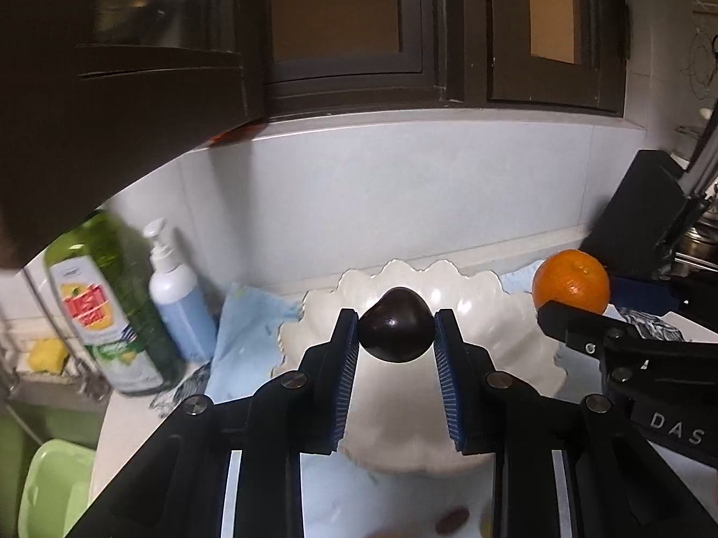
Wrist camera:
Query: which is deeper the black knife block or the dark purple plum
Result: Of the pair the black knife block and the dark purple plum, the one farther out is the black knife block.
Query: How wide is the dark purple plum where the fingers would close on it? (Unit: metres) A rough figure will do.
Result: The dark purple plum is roughly 0.03 m across.
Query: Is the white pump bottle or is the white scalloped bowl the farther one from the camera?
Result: Between the white pump bottle and the white scalloped bowl, the one lying at greater depth is the white scalloped bowl.
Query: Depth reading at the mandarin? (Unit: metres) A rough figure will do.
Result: The photo places the mandarin at a depth of 0.14 m.
